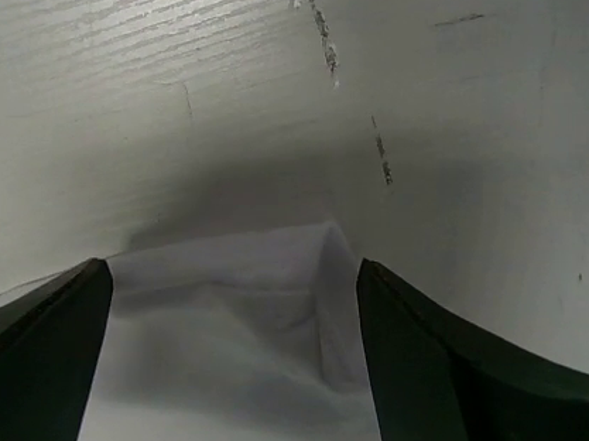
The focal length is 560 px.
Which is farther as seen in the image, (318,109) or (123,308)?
(123,308)

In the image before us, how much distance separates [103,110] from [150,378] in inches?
3.29

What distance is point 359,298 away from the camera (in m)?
0.156

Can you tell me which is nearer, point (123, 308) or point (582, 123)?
point (582, 123)

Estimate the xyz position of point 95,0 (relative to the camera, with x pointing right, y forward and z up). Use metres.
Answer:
(-0.049, 0.131, 0.054)

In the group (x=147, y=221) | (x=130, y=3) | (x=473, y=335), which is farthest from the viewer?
(x=147, y=221)

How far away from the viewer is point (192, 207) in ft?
0.492

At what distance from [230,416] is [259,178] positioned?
3.12 inches

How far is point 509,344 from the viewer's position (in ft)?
0.310

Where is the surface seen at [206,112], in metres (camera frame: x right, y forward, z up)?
(-0.023, 0.140, 0.028)

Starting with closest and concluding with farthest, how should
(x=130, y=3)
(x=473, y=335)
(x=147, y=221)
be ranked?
(x=473, y=335) → (x=130, y=3) → (x=147, y=221)

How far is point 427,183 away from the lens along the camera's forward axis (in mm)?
146

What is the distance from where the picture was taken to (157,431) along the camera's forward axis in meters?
0.179

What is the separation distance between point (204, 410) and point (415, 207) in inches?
3.62

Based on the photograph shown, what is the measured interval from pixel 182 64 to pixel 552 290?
4.56 inches

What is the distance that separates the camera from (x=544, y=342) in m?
0.162

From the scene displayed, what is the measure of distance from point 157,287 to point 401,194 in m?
0.074

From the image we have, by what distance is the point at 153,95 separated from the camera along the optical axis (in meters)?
0.139

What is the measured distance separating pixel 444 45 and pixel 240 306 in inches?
3.47

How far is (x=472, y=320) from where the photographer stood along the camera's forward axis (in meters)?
0.160

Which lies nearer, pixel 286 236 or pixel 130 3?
pixel 130 3

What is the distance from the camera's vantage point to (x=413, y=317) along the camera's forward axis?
0.105m

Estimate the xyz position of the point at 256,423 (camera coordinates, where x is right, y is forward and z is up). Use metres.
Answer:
(-0.012, 0.176, -0.064)
